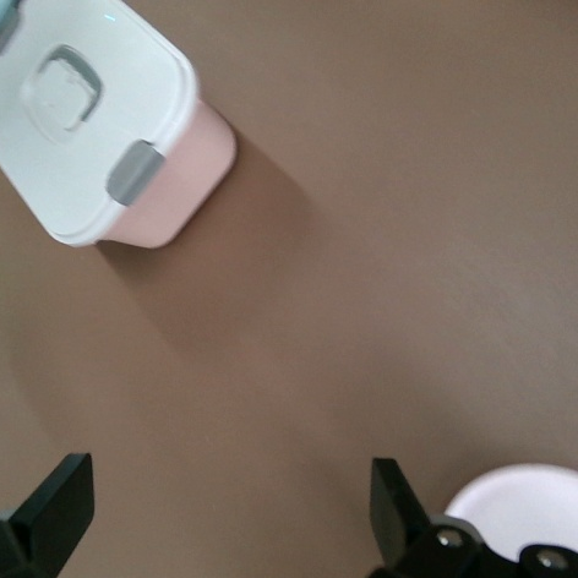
How far is the white plate located at 518,505 displaced sideways from the gripper fingers?
Right 9.4 inches.
in my own camera frame should I move up or down so I'm pointing straight at the white plate located at 518,505
Down.
